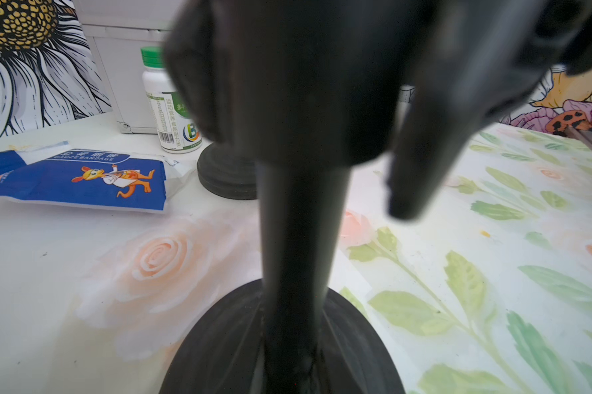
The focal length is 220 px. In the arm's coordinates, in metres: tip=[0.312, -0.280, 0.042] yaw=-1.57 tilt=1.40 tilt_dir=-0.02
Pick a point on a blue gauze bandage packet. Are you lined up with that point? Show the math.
Blue gauze bandage packet: at (57, 174)
Where the gripper would land if lowered straight down: (285, 359)
Gap right in the image ≈ -0.188 m
Gap up in the image ≈ 0.106 m
Image right, in the arm's axes = (cos(yaw), sin(yaw)) = (cos(-1.57), sin(-1.57)) = (0.001, -1.000)
Image up, in the arm's axes = (-sin(yaw), cos(yaw)) = (1.000, 0.001)
Move = gap right × image right + gap up × image up = -0.188 × (0.001, -1.000) + 0.106 × (1.000, 0.001) = (0.106, 0.188) m
Goal = tip + move = (0.312, -0.280) + (0.106, 0.188) = (0.418, -0.092) m
Length of the move = √(0.106² + 0.188²) = 0.216 m
Lined up (within 0.02 m)? 0.216 ≥ 0.02, so no
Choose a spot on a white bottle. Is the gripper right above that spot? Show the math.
White bottle: at (179, 135)
Where the gripper would land if lowered straight down: (285, 359)
Gap right in the image ≈ -0.134 m
Gap up in the image ≈ 0.210 m
Image right, in the arm's axes = (cos(yaw), sin(yaw)) = (cos(-1.57), sin(-1.57)) = (0.001, -1.000)
Image up, in the arm's axes = (-sin(yaw), cos(yaw)) = (1.000, 0.001)
Move = gap right × image right + gap up × image up = -0.134 × (0.001, -1.000) + 0.210 × (1.000, 0.001) = (0.210, 0.134) m
Goal = tip + move = (0.312, -0.280) + (0.210, 0.134) = (0.522, -0.146) m
Length of the move = √(0.210² + 0.134²) = 0.249 m
Lined up (within 0.02 m)? 0.249 ≥ 0.02, so no
